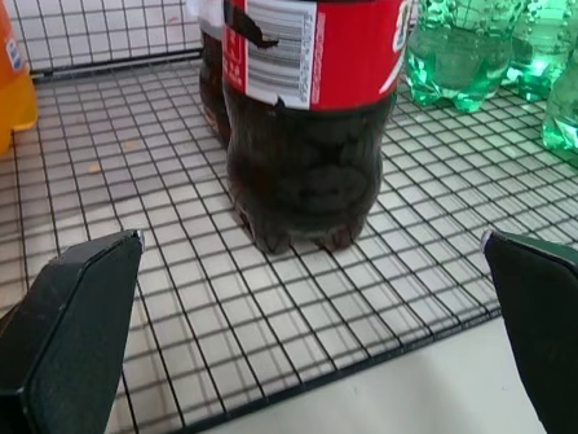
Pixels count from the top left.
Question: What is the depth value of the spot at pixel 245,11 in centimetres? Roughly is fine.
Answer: 16cm

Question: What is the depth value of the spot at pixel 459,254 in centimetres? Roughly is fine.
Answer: 24cm

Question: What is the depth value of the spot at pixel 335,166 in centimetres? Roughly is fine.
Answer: 19cm

